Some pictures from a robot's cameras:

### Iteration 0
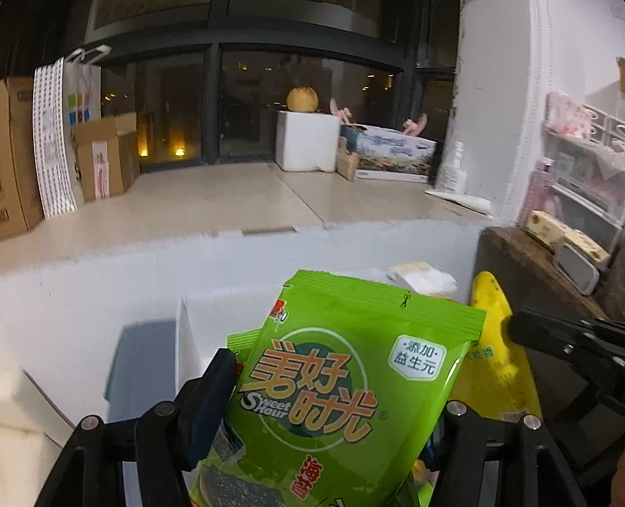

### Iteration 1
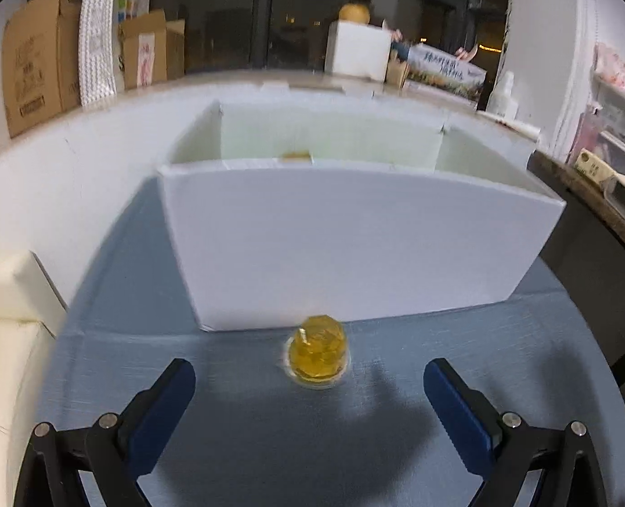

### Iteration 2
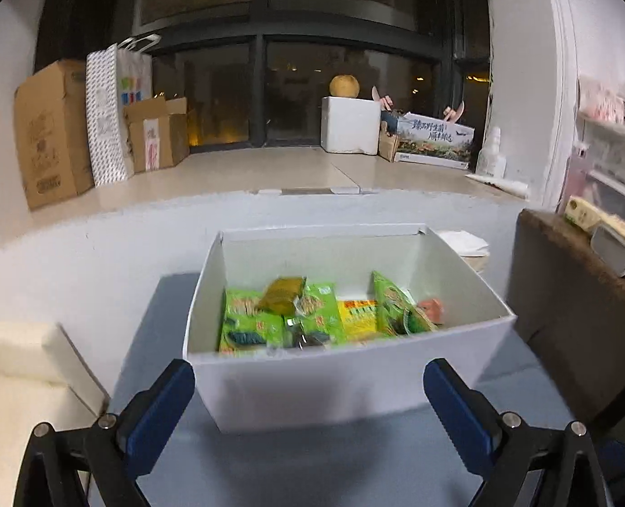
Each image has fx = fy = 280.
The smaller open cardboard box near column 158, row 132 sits 62.6 cm from the camera.
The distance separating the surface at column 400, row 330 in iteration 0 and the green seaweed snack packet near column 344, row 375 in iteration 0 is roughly 2.2 cm.
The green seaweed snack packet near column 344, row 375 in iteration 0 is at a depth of 7.9 cm.
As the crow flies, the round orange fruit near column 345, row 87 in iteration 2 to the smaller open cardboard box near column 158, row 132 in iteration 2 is 55.7 cm.
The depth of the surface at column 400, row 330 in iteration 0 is 7.9 cm.
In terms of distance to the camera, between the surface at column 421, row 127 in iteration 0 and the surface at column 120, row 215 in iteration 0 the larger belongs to the surface at column 421, row 127 in iteration 0.
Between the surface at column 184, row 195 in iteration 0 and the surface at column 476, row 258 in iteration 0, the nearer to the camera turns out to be the surface at column 184, row 195 in iteration 0.
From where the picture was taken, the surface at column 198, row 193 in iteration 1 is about 11.2 cm away.
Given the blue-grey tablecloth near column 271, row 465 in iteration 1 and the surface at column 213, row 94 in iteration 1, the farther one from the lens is the surface at column 213, row 94 in iteration 1.
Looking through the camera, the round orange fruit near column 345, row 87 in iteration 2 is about 74.8 cm away.
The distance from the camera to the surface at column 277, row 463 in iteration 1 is 11.8 cm.
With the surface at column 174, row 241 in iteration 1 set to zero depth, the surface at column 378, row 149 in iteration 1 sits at 19.4 cm.
